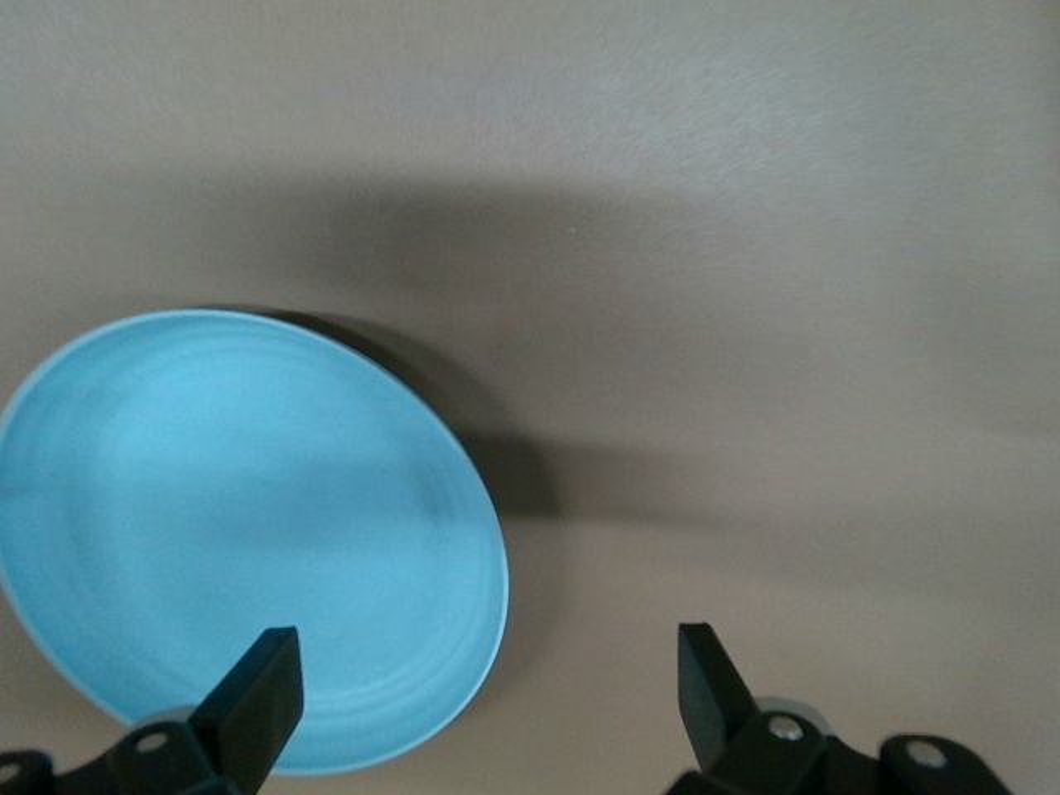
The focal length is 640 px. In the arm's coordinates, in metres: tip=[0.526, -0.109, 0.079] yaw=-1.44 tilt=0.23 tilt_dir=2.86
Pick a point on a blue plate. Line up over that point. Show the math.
Blue plate: at (219, 476)
Going straight down, the gripper lands at: (523, 488)
Error right in the picture ≈ -0.118 m
Error up in the picture ≈ 0.003 m
Picture right, in the arm's axes = (cos(yaw), sin(yaw)) = (cos(-1.44), sin(-1.44)) = (0.130, -0.991)
Picture up, in the arm's axes = (-sin(yaw), cos(yaw)) = (0.991, 0.130)
Move = error right × picture right + error up × picture up = -0.118 × (0.130, -0.991) + 0.003 × (0.991, 0.130) = (-0.012, 0.117) m
Target = tip + move = (0.526, -0.109) + (-0.012, 0.117) = (0.514, 0.008) m
Length of the move = √((-0.012)² + 0.117²) = 0.118 m
Already lined up (within 0.02 m)? 0.118 ≥ 0.02, so no
